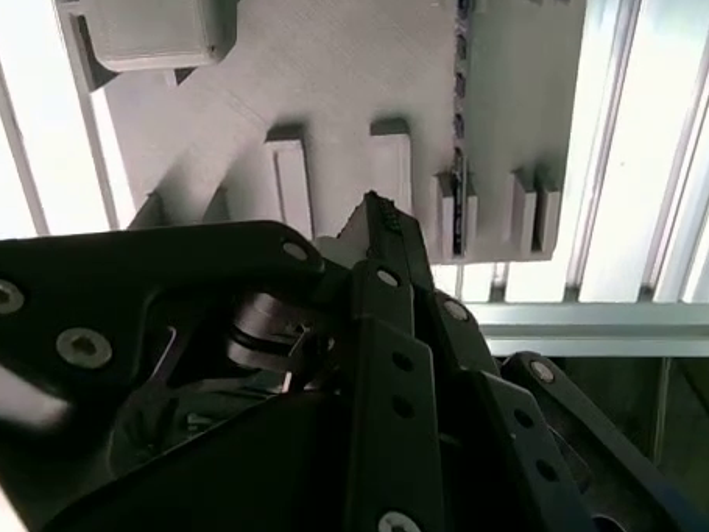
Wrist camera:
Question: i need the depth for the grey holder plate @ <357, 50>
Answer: approx. 26.2 cm

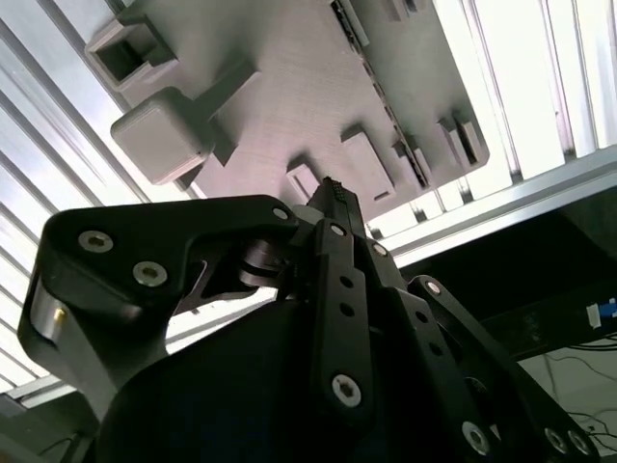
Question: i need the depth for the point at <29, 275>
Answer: approx. 36.9 cm

